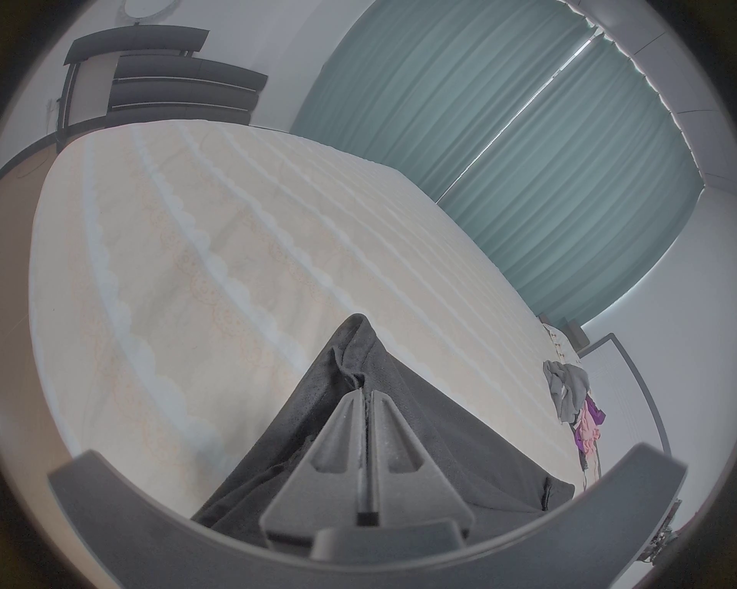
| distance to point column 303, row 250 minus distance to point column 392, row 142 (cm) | -119 |
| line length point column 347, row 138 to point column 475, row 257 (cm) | 162 |
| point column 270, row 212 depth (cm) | 20 |
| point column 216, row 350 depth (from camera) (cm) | 10 |
